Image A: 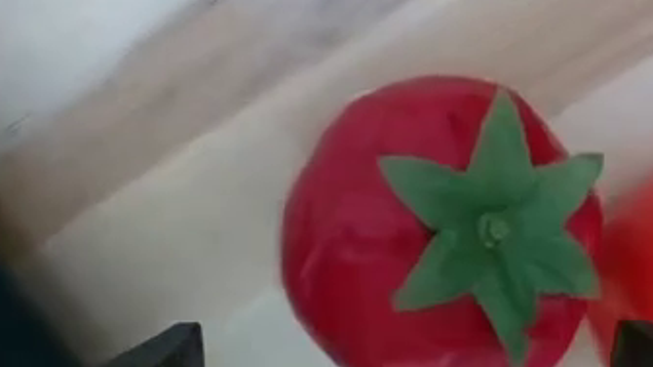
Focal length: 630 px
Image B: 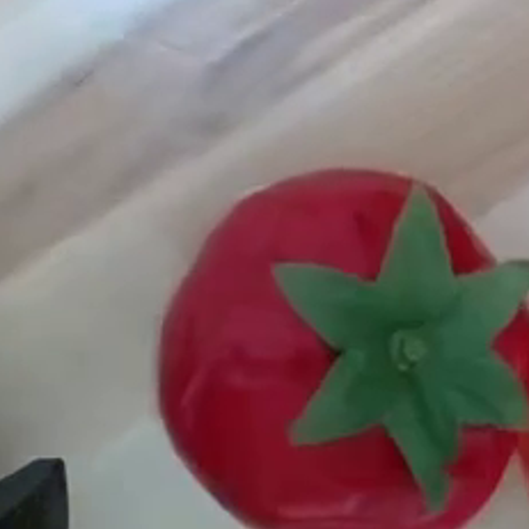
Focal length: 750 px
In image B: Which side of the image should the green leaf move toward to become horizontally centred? Left.
